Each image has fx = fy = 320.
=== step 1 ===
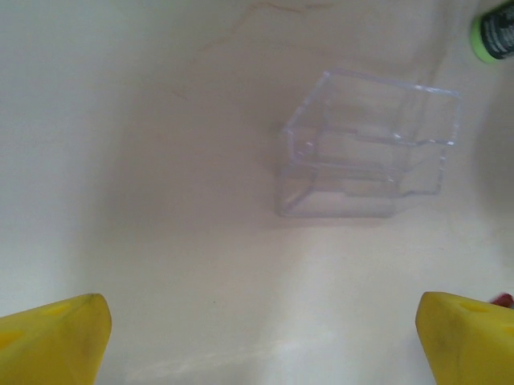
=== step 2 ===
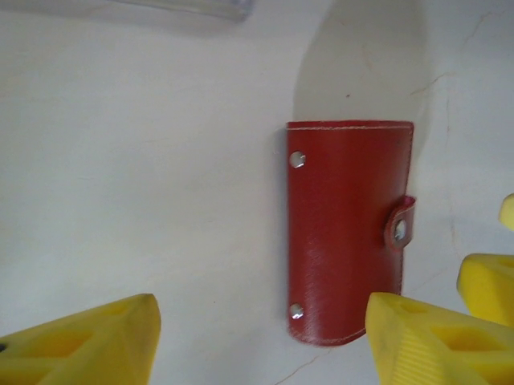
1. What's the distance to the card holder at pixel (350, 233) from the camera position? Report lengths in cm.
around 14 cm
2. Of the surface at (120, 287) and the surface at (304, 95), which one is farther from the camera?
the surface at (304, 95)
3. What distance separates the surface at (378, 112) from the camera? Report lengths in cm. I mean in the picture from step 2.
around 17 cm
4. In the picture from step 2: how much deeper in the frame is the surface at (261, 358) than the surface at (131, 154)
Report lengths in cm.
around 4 cm
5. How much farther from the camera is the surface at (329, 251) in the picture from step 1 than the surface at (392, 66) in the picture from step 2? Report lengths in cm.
6 cm
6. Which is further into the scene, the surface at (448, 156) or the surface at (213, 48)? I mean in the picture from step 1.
the surface at (448, 156)
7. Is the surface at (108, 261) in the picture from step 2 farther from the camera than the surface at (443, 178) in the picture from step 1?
no
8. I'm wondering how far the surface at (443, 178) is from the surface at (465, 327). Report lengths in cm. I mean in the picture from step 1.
around 25 cm
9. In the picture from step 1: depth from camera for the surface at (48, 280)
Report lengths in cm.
around 17 cm
